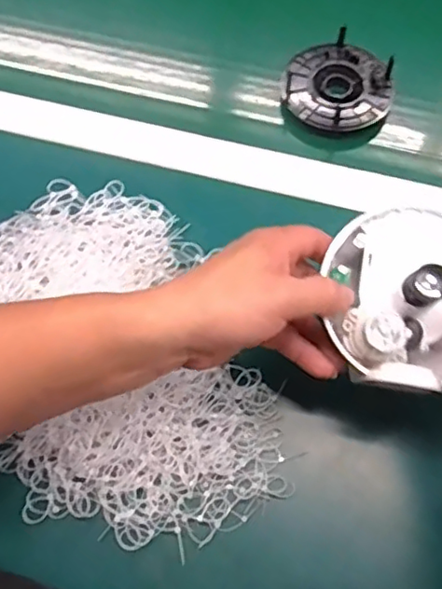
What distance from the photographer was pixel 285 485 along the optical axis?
42.4cm

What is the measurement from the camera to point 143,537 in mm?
415

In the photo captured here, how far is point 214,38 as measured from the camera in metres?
1.155

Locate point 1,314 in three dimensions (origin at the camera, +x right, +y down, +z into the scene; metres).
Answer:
(-0.124, 0.011, 0.349)

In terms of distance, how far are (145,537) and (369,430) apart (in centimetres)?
18.6

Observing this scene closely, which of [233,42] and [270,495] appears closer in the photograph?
[270,495]

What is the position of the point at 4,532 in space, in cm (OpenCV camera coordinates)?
(-14.6, 16.2, 41.8)

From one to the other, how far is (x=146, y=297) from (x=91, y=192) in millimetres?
215

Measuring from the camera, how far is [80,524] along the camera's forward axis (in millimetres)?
421

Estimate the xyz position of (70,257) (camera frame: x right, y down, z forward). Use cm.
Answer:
(-11.7, -2.9, 47.6)

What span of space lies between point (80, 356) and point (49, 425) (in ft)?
0.394

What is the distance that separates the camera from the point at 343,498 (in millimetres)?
421

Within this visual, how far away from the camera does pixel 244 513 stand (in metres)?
0.418

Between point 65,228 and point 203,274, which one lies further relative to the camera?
point 65,228

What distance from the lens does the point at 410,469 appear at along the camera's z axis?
453 millimetres

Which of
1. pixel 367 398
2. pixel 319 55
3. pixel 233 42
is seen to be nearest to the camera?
pixel 367 398

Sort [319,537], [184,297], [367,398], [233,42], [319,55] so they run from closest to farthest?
[184,297] < [319,537] < [367,398] < [319,55] < [233,42]

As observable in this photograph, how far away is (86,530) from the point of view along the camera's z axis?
16.52 inches

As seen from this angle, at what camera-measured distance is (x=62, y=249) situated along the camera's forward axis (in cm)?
48.0

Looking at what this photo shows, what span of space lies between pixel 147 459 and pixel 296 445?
106 millimetres

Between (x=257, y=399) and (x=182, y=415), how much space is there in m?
0.057

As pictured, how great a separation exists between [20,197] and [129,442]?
0.782 ft

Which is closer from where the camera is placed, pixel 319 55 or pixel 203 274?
pixel 203 274
